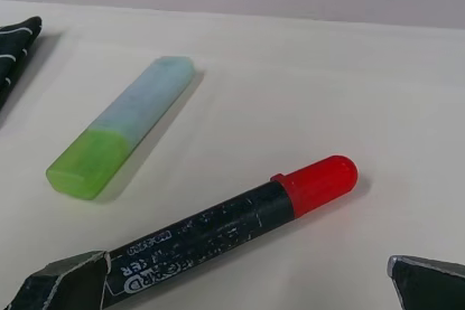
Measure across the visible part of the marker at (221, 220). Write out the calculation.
Real span ~ 1.9 cm
Endpoints: (215, 206), (234, 247)
Span in pixels = sqrt((234 - 215)**2 + (247 - 206)**2) = 45 px
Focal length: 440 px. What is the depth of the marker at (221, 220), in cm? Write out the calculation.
Depth = focal length * real span / span in pixels = 440 * 1.9 / 45 = 18.6 cm
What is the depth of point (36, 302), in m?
0.068
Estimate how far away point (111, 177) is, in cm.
22.1
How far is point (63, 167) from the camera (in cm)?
21.4
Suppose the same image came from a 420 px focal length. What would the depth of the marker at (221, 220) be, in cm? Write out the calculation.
Depth = focal length * real span / span in pixels = 420 * 1.9 / 45 = 17.7 cm
